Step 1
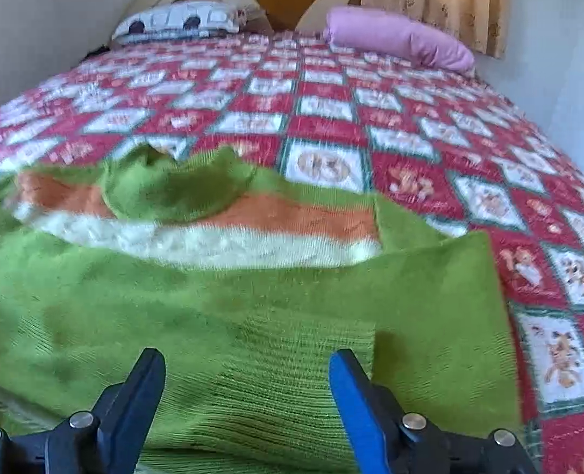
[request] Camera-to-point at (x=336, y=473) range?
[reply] 10.1 centimetres
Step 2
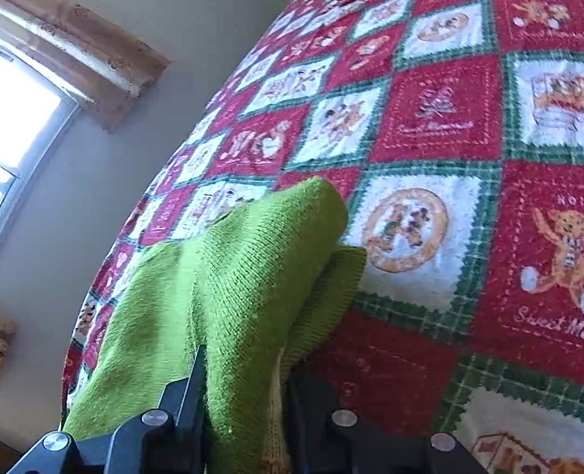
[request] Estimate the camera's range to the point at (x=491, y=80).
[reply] 15.7 centimetres
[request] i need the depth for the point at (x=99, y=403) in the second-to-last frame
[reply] 6.8 centimetres
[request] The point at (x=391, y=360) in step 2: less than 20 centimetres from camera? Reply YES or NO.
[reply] YES
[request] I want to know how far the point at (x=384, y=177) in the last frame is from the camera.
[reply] 18.5 centimetres
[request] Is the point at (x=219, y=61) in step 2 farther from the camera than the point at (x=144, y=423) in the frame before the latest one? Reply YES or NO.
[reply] YES
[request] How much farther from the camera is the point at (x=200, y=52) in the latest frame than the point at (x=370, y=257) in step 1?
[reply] 113.7 centimetres
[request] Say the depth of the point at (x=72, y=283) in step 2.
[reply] 111.4 centimetres
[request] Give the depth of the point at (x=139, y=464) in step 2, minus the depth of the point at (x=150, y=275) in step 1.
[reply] -11.7 centimetres
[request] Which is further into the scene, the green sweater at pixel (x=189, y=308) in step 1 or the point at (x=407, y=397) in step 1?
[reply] the green sweater at pixel (x=189, y=308) in step 1
